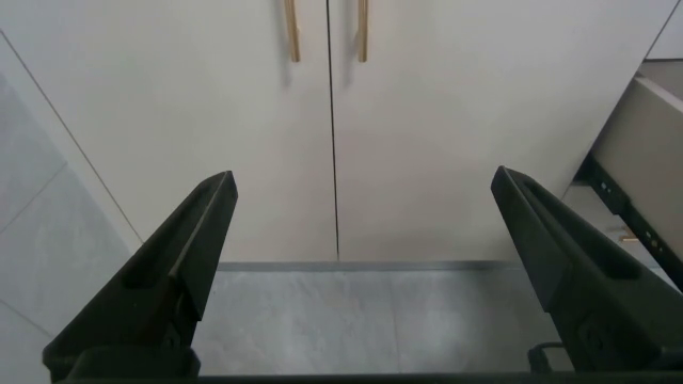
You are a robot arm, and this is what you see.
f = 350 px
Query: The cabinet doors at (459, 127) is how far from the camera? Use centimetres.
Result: 47.5 centimetres
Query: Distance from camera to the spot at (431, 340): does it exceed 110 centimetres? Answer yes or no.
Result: no
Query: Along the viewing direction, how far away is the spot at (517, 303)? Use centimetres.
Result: 73.1 centimetres
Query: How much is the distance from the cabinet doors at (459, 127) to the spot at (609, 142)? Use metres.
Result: 0.242 metres
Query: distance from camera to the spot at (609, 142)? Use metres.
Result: 0.510 metres
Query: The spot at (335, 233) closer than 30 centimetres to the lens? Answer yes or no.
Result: no
